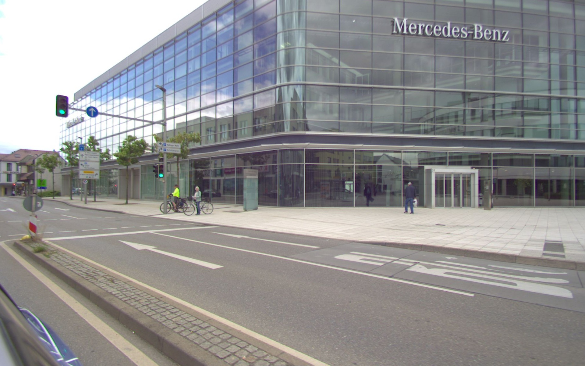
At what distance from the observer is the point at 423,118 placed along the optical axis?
59.5m

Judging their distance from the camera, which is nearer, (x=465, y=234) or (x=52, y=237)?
(x=52, y=237)

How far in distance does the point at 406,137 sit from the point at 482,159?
34269 mm

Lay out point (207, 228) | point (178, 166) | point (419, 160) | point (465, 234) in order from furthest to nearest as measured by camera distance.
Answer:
1. point (419, 160)
2. point (178, 166)
3. point (207, 228)
4. point (465, 234)

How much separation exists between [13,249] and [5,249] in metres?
0.16

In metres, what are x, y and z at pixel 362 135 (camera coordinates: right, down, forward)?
(5.23, -3.19, 21.41)

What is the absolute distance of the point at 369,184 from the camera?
25.1 m

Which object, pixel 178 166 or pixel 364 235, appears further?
pixel 178 166

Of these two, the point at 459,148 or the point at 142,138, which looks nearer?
the point at 459,148

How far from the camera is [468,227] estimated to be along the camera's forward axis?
43.0 ft

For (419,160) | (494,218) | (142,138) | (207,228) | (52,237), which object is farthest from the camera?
(419,160)

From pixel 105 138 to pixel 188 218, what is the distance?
113 feet

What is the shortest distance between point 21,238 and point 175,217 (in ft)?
27.5

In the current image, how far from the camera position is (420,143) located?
22.3 metres

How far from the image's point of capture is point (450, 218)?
16274 millimetres

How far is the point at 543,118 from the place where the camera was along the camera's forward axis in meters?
43.9

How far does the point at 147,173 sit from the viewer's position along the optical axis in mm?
36438

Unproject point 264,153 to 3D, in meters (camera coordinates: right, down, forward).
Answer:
(-1.86, -2.20, 24.17)

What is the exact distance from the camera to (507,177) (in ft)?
151

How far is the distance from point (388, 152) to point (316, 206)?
284 inches

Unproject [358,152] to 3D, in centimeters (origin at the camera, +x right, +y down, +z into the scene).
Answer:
(538, -222, 2323)

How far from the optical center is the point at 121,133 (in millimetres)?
39547

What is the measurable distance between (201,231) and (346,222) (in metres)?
6.90
